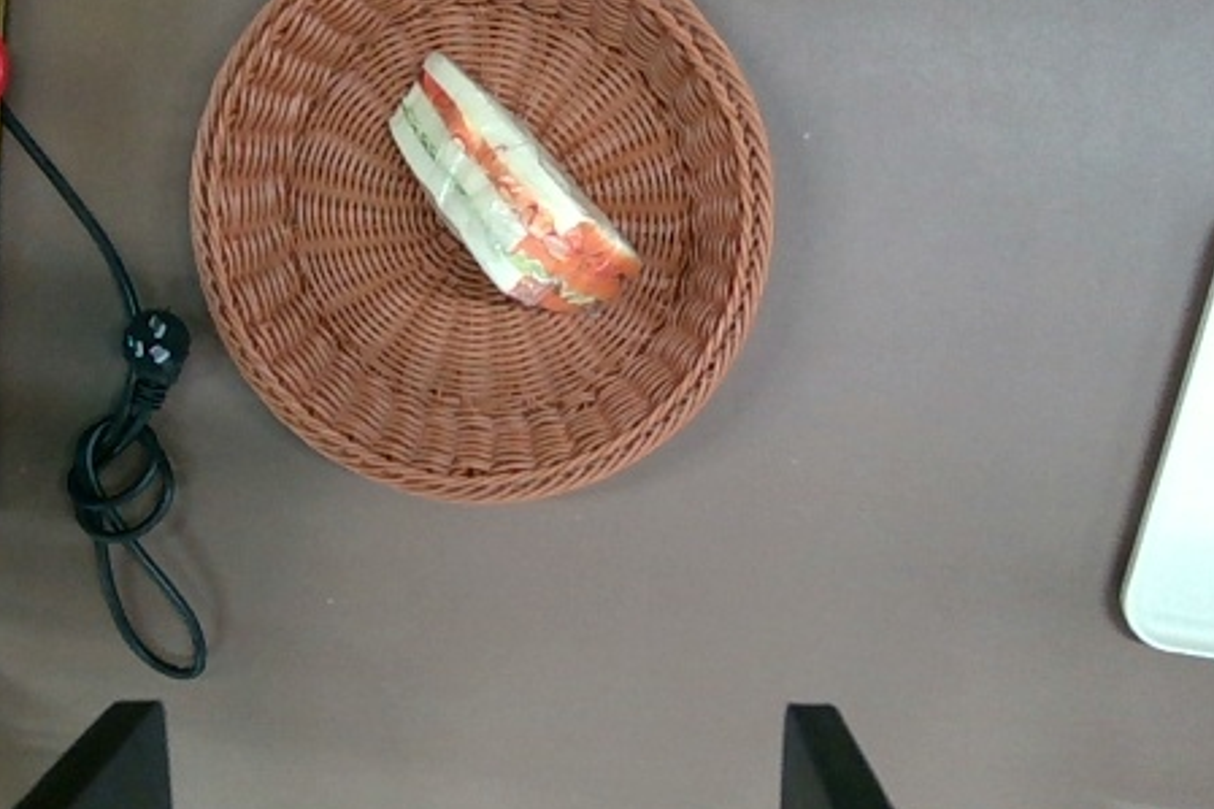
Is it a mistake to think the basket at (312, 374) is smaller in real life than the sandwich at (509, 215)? yes
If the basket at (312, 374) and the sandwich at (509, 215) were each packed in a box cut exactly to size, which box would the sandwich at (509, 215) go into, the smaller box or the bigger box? the smaller box
